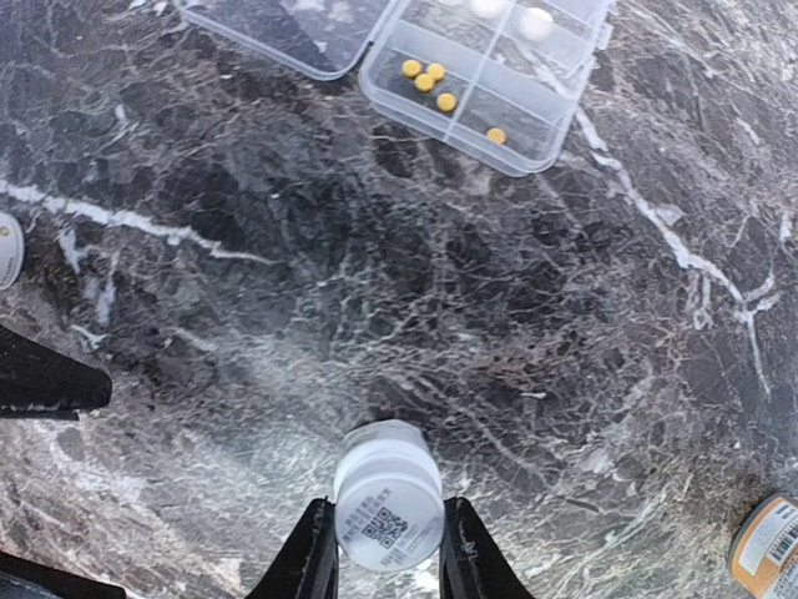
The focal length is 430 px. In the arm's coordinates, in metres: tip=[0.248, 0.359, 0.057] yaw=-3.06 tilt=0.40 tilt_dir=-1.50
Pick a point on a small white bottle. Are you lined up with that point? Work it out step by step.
Small white bottle: pixel (387, 487)
Going straight down, the gripper lands at: (388, 517)
Gap right in the image ≈ -0.001 m
Gap up in the image ≈ 0.012 m
Image right, in the arm's axes = (cos(yaw), sin(yaw)) = (cos(-3.06), sin(-3.06)) = (-0.997, -0.082)
Image up, in the arm's axes = (-sin(yaw), cos(yaw)) = (0.082, -0.997)
Move = gap right · image right + gap up · image up = -0.001 · (-0.997, -0.082) + 0.012 · (0.082, -0.997) = (0.002, -0.012) m
Goal = tip + move = (0.248, 0.359) + (0.002, -0.012) = (0.250, 0.347) m
Distance to move = √(0.002² + (-0.012)²) = 0.012 m
Lined up (within 0.02 m)? 0.012 < 0.02, so yes
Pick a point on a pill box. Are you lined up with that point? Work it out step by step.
Pill box: pixel (516, 81)
Going straight down, the gripper lands at: (388, 517)
Gap right in the image ≈ 0.041 m
Gap up in the image ≈ 0.120 m
Image right, in the arm's axes = (cos(yaw), sin(yaw)) = (cos(-3.06), sin(-3.06)) = (-0.997, -0.082)
Image up, in the arm's axes = (-sin(yaw), cos(yaw)) = (0.082, -0.997)
Move = gap right · image right + gap up · image up = 0.041 · (-0.997, -0.082) + 0.120 · (0.082, -0.997) = (-0.031, -0.123) m
Goal = tip + move = (0.248, 0.359) + (-0.031, -0.123) = (0.217, 0.236) m
Distance to move = √((-0.031)² + (-0.123)²) = 0.127 m
Lined up (within 0.02 m)? 0.127 ≥ 0.02, so no
